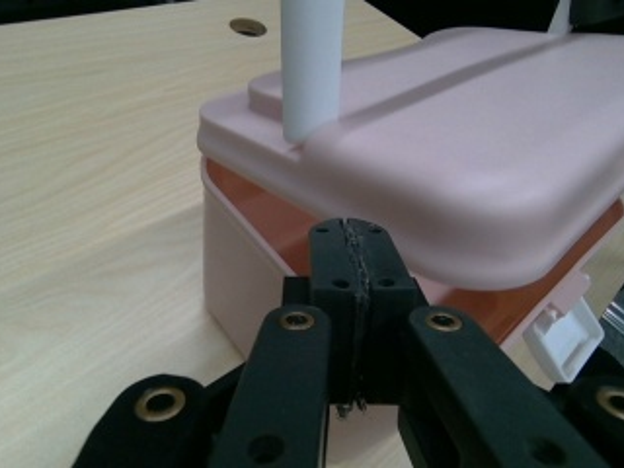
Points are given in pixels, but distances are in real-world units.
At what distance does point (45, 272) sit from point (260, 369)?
280 mm

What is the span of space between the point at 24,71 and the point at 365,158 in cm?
43.1

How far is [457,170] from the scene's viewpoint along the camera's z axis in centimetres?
12.2

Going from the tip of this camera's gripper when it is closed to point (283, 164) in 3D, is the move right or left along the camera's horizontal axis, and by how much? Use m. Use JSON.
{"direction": "left", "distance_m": 0.019}

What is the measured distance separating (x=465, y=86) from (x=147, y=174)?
0.895ft

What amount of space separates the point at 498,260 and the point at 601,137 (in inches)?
2.44

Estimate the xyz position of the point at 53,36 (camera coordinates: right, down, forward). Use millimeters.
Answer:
(-279, -214, 450)

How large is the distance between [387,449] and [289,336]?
0.225 metres

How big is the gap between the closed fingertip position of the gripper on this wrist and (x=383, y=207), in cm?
1.8

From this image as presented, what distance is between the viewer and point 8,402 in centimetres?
23.0

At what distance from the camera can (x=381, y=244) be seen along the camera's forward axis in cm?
9.6

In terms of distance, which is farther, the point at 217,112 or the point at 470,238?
the point at 217,112

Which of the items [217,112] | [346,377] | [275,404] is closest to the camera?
[275,404]

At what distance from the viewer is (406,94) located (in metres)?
0.168

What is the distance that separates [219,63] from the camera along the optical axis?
1.597ft

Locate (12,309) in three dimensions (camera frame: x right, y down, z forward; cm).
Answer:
(-18.8, 4.7, 26.2)

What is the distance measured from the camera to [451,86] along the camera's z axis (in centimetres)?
17.3

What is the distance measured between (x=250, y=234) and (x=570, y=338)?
16.8 cm

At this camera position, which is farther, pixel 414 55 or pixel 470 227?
pixel 414 55

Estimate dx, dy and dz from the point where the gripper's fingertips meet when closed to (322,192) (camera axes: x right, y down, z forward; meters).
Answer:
(-0.005, -0.021, 0.025)

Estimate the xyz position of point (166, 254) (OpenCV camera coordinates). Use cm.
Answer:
(-10.7, 1.5, 31.1)

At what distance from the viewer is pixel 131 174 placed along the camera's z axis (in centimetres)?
35.2

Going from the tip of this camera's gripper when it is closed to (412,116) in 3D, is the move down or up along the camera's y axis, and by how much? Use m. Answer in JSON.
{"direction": "up", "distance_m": 0.048}

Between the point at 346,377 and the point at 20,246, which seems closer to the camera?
the point at 346,377

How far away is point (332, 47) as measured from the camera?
12.0 centimetres

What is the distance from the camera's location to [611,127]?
145 mm

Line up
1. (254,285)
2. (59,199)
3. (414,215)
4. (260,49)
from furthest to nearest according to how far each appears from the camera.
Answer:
(260,49), (59,199), (254,285), (414,215)
